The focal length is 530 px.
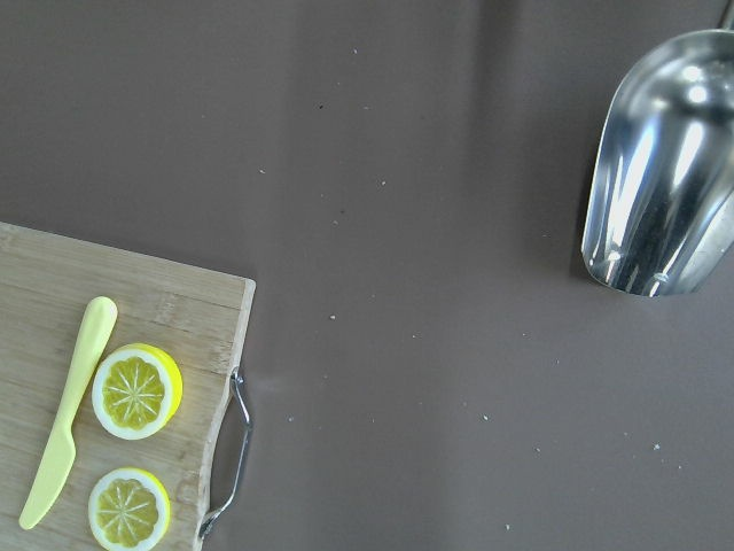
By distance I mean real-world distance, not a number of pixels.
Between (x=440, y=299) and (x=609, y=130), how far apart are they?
5.54 inches

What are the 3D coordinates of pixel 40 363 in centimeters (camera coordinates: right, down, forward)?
(-23.2, 6.3, 37.5)

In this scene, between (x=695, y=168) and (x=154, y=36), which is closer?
(x=695, y=168)

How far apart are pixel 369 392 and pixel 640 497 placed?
17.9 centimetres

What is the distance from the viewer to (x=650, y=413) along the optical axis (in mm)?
327

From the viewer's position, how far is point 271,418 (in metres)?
0.36

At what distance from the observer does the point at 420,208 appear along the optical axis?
352mm

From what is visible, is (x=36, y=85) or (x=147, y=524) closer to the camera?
(x=147, y=524)

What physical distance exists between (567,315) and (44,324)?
0.36 meters

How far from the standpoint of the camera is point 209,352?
355 mm

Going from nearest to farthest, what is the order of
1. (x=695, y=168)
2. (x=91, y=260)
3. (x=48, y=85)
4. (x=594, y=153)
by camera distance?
(x=695, y=168) < (x=594, y=153) < (x=91, y=260) < (x=48, y=85)

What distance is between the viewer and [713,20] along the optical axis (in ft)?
1.07

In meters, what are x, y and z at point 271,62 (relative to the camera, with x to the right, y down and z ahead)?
(-0.068, -0.148, 0.371)

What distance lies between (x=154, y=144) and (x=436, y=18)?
21.6cm

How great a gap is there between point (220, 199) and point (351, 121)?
107 millimetres

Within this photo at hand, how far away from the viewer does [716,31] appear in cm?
28.5

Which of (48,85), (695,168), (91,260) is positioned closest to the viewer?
(695,168)

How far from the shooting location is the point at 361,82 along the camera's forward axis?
0.36m

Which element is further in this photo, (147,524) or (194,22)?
(194,22)

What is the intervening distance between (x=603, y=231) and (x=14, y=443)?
0.42 meters

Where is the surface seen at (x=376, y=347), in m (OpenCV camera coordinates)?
(0.006, 0.049, 0.354)

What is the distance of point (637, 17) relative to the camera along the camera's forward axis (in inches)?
13.17

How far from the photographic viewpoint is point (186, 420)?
1.168ft
